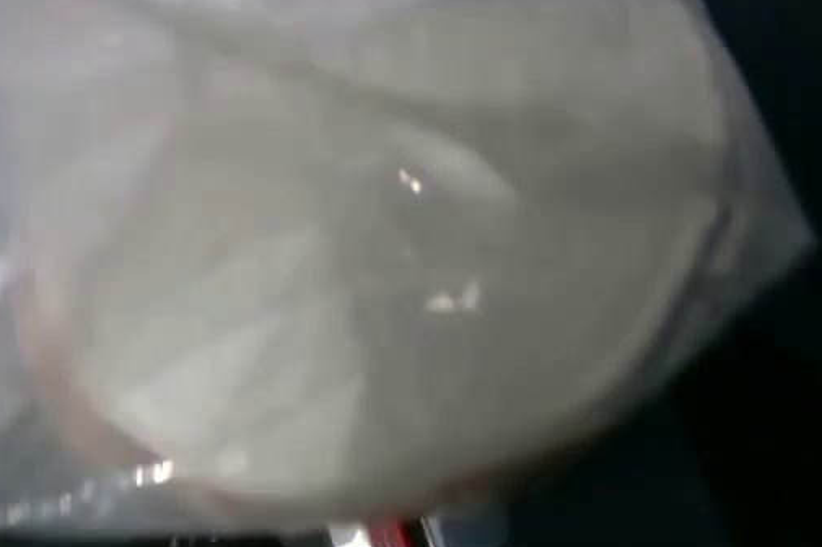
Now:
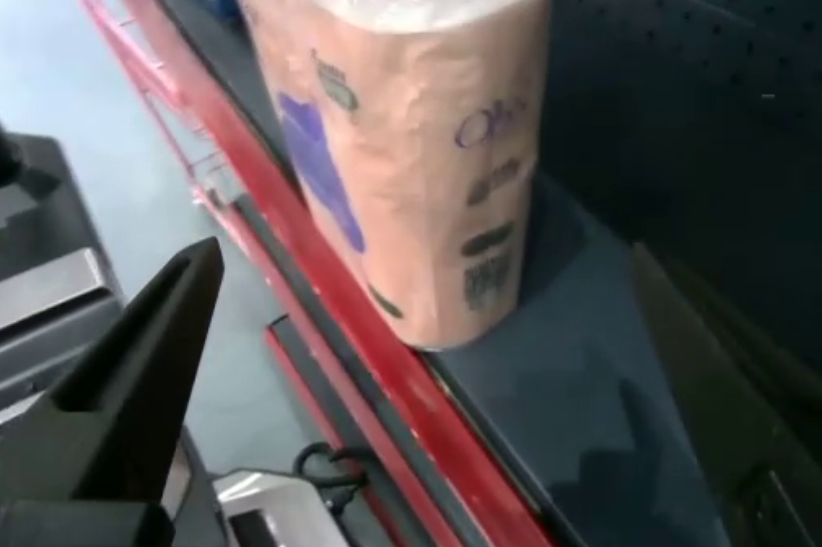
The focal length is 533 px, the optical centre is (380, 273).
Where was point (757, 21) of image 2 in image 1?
out of view
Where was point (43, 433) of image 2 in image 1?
on the gripper
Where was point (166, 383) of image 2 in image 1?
on the gripper
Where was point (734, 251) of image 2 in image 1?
out of view
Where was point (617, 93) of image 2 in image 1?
out of view
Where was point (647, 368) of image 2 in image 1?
out of view
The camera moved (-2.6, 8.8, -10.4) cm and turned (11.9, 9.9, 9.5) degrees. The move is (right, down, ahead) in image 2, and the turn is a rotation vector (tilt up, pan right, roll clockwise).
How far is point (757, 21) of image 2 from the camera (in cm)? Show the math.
Same point in image 1: out of view, so can't triangulate
Depth ≈ 33.2 cm
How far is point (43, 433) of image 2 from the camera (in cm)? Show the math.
Same point in image 1: it moves with the camera, so can't triangulate
Depth ≈ 7.1 cm
